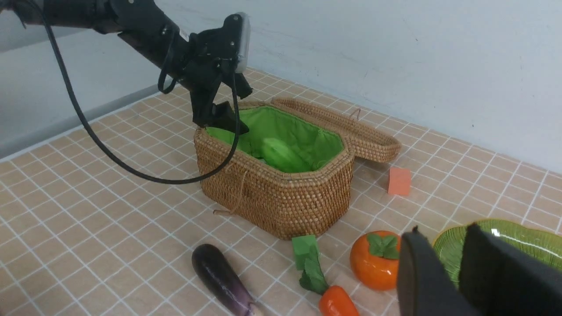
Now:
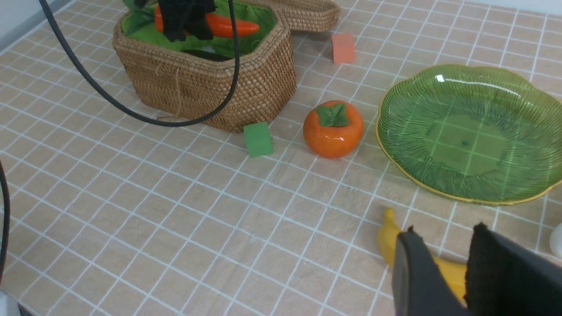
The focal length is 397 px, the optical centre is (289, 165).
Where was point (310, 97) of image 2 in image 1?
[359, 221]
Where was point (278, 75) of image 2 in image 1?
[335, 194]
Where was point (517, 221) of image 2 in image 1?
out of view
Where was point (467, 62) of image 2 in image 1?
[522, 221]
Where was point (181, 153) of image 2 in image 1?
[227, 249]
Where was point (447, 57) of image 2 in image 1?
[501, 211]
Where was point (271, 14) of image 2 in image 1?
[340, 140]
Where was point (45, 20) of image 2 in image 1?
[135, 102]
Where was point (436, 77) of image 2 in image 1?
[491, 230]
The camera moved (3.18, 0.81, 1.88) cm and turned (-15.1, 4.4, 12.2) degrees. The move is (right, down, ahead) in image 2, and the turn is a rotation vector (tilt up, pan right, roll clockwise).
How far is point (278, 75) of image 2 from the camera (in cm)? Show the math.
Same point in image 1: (335, 194)
Lens distortion: small
Without the rotation = (335, 194) rotated by (15.1, -4.4, -12.2) degrees = (299, 82)
Shift in x = 299 - 278 = 21 px
Pixels from centre = 299 - 289 = 10 px
Depth = (focal length * move right - pixels from centre * move ahead) / shift = (397 * 3.18 - 10 * 1.88) / 21 = (1262.46 - 18.8) / 21 = 1243.66 / 21 = 59.2 cm
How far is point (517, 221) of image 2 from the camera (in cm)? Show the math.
Same point in image 1: out of view, so can't triangulate
Depth by eye ~ 48.7 cm
